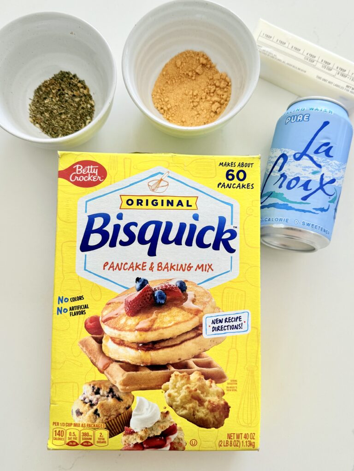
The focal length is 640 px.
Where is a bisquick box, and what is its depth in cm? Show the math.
Location: (156, 302)
Edge pixels: (151, 449), (158, 154)
Apparent span = sqrt((158 - 151)**2 + (449 - 154)**2) = 295 px
True span ~ 24.0 cm
Distance = focal length * true span / apparent span = 640 * 24.0 / 295 = 52.1 cm
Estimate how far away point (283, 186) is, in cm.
52.9
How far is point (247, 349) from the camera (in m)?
0.52
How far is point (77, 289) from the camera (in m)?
0.52
